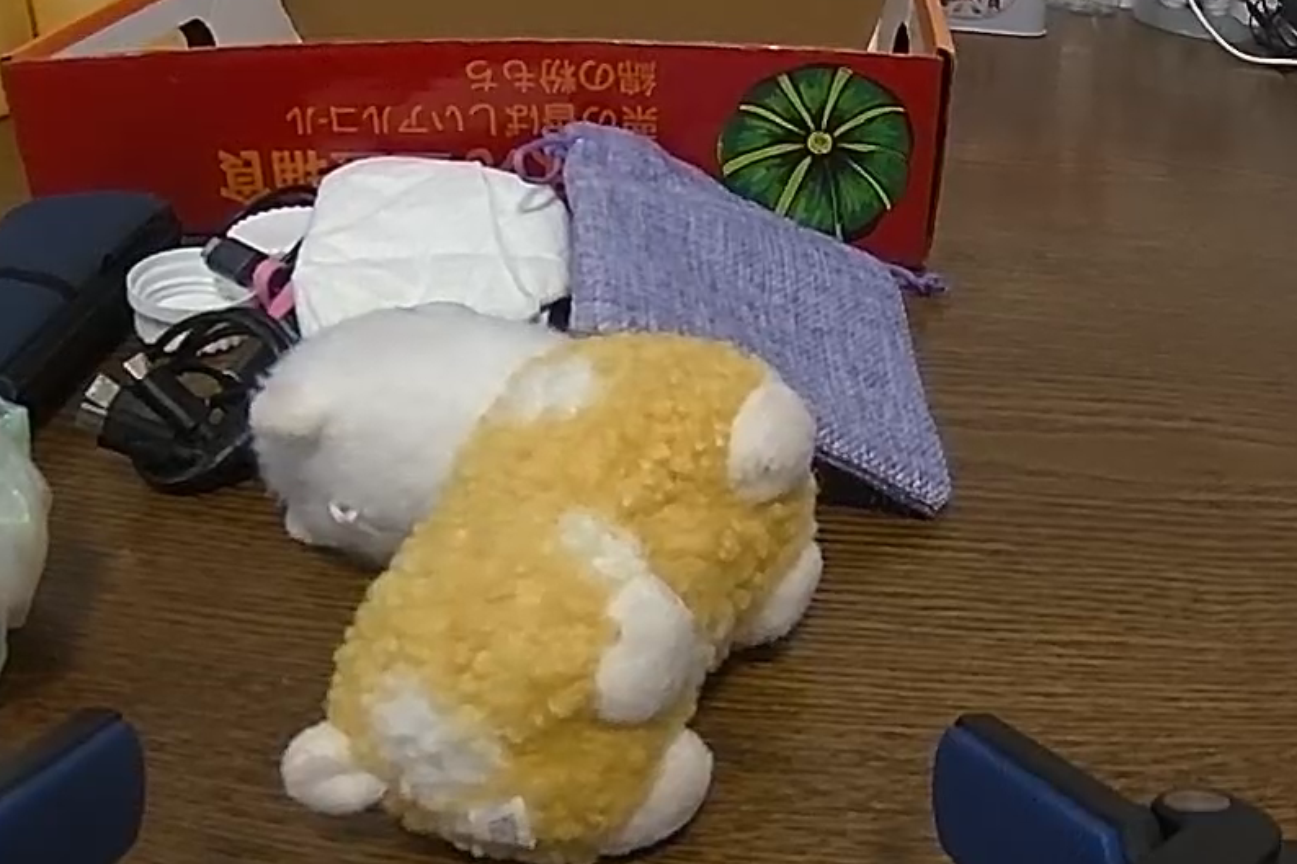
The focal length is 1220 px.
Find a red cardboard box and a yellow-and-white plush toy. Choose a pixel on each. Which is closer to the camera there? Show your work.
Red cardboard box: at (789, 64), depth ≈ 34.2 cm
Yellow-and-white plush toy: at (618, 528), depth ≈ 18.4 cm
Compare the depths: 18.4 < 34.2
Answer: yellow-and-white plush toy
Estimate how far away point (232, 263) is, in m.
0.348
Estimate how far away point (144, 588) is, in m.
0.257
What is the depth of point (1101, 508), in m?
0.265
